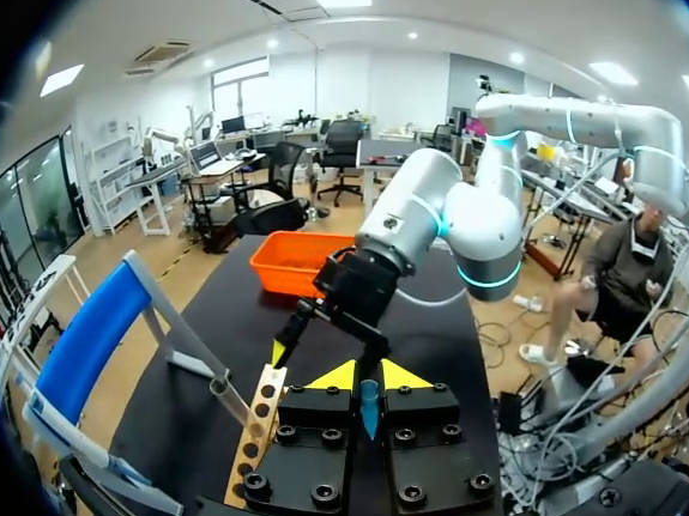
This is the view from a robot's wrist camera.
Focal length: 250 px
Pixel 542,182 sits 68.1 inches from the camera.
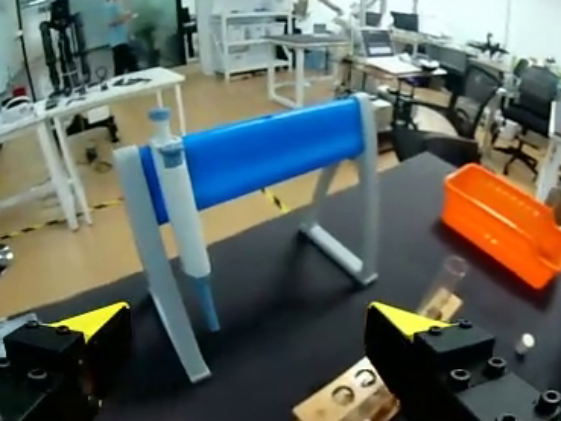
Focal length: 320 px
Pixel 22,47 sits 138.1 inches from the camera.
